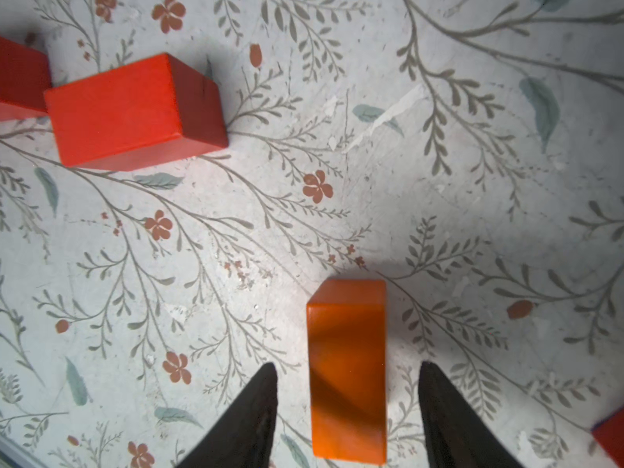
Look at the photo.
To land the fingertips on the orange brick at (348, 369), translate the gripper 0.2 centimetres left, 0.0 centimetres up and 0.4 centimetres forward.
